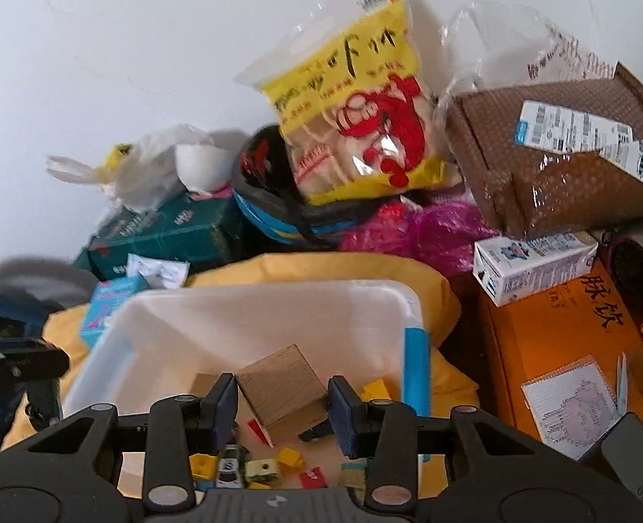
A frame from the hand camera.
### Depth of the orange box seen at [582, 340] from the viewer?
~24.6 centimetres

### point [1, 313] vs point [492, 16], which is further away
point [1, 313]

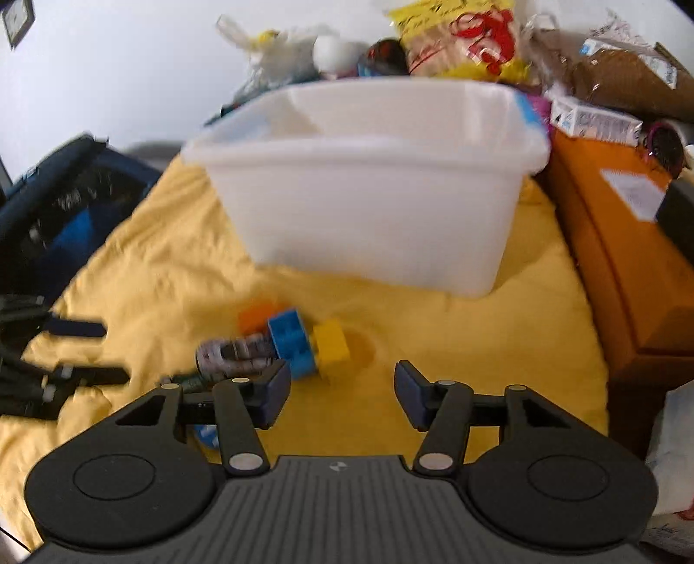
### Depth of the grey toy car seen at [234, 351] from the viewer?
~21.8 centimetres

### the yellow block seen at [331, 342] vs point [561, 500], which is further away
the yellow block seen at [331, 342]

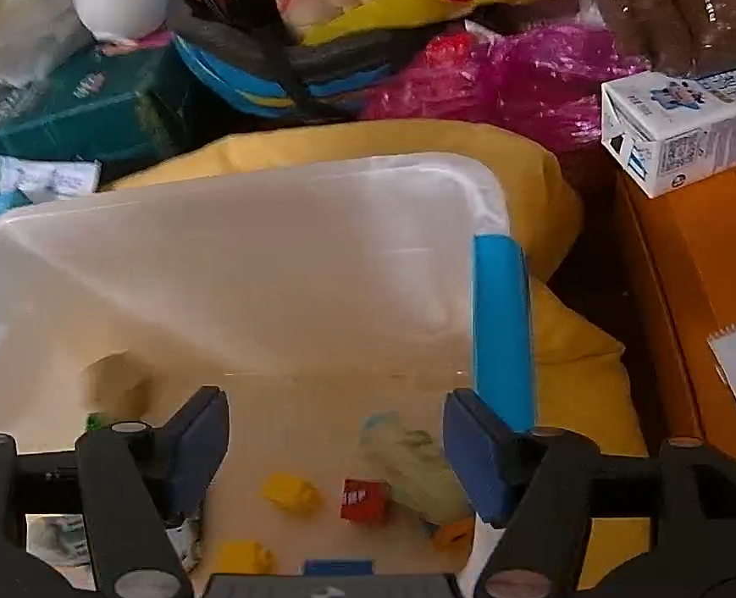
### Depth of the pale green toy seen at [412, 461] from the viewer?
~28.7 centimetres

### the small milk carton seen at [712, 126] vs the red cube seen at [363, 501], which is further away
the red cube

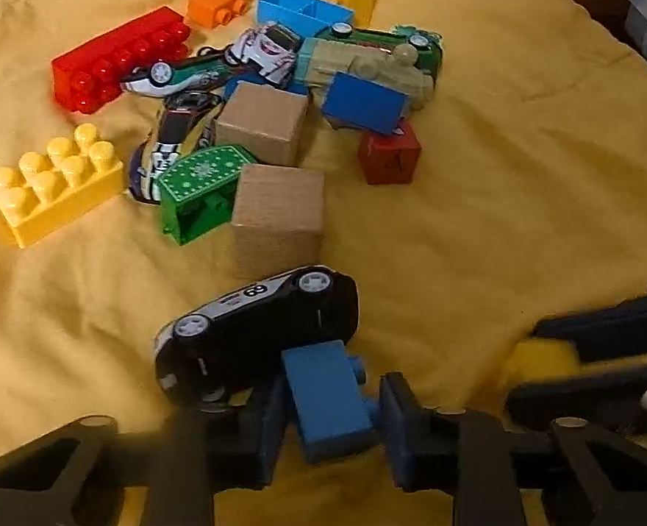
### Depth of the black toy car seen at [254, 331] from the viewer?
~14.3 centimetres

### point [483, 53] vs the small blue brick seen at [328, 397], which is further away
point [483, 53]

